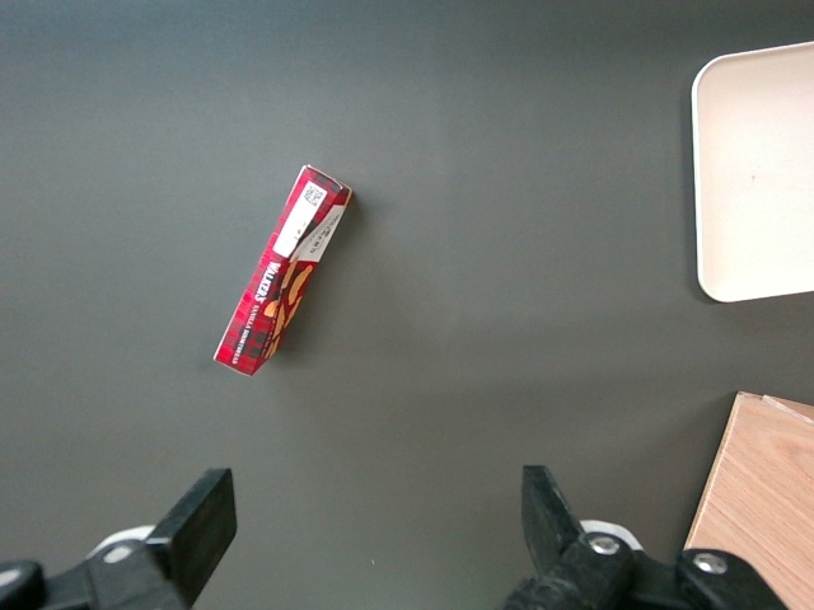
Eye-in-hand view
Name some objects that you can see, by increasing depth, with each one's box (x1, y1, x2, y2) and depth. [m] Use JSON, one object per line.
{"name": "red cookie box", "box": [215, 165, 352, 375], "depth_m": 0.442}
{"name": "white plastic tray", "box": [692, 42, 814, 301], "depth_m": 0.525}

